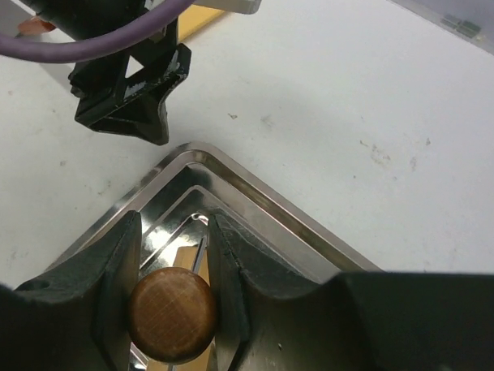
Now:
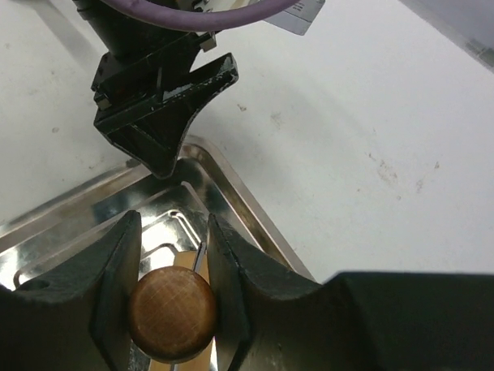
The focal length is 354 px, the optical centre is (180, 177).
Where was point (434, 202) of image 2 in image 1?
[430, 177]
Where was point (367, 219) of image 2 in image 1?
[367, 203]
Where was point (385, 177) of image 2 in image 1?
[379, 160]
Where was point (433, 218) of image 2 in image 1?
[431, 193]
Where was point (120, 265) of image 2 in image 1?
on the gripper
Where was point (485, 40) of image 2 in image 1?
[460, 14]
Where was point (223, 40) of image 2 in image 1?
[207, 56]
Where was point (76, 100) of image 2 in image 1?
[78, 133]
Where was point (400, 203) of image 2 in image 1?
[397, 183]
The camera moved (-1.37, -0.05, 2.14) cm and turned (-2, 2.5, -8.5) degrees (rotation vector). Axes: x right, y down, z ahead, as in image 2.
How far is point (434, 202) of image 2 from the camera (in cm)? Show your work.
In image 1: (430, 177)
Lens distortion: small
With the camera's turn undone = (430, 177) rotated by (2, -2.5, 8.5) degrees = (406, 200)
Disparity in x = 406 - 434 = -28 px
Pixels from centre = 406 - 180 = 226 px
Depth = (focal length * move right - pixels from centre * move ahead) / disparity = (354 * (-1.37) - 226 * 2.14) / (-28) = (-484.98 - 483.64) / (-28) = -968.62 / (-28) = 34.6 cm
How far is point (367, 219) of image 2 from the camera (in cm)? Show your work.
In image 1: (367, 203)
Lens distortion: small
With the camera's turn undone = (367, 203) rotated by (2, -2.5, 8.5) degrees = (342, 216)
Disparity in x = 342 - 367 = -25 px
Pixels from centre = 342 - 180 = 162 px
Depth = (focal length * move right - pixels from centre * move ahead) / disparity = (354 * (-1.37) - 162 * 2.14) / (-25) = (-484.98 - 346.68) / (-25) = -831.66 / (-25) = 33.3 cm
